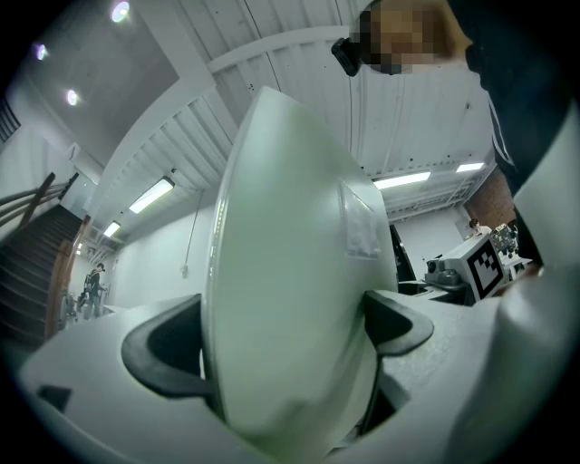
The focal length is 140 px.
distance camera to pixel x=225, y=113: 1.11 m
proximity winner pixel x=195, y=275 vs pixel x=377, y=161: Pixel x=195, y=275
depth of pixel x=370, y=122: 1.38 m
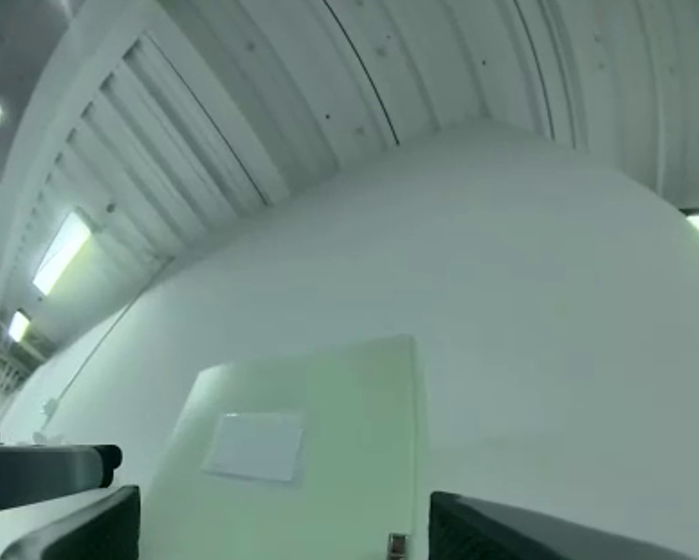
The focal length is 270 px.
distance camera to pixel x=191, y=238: 1.63 m
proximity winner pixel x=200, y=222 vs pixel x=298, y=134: Pixel x=298, y=134
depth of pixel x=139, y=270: 1.77 m
